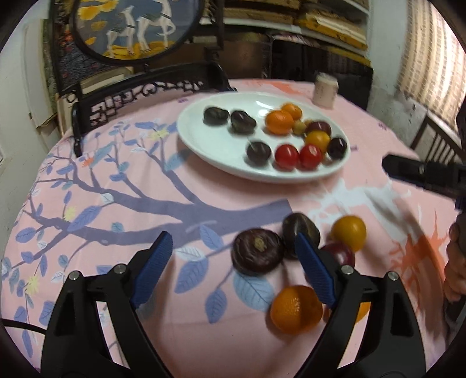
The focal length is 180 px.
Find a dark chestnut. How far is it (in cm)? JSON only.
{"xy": [258, 249], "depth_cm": 12.4}
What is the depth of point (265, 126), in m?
0.283
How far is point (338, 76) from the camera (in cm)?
134.6
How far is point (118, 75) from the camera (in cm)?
76.3
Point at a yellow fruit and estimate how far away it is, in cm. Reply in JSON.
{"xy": [348, 230], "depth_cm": 12.7}
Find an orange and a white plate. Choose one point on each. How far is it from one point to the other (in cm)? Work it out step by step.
Orange: pixel (279, 121), depth ≈ 24.5 cm
White plate: pixel (222, 149), depth ≈ 23.4 cm
Offset in the image plane ≈ 9.4 cm
Depth offset = 24.5 - 23.4 = 1.1 cm
Total distance = √(offset in the image plane² + depth offset²) = √(9.4² + 1.1²) = 9.5 cm
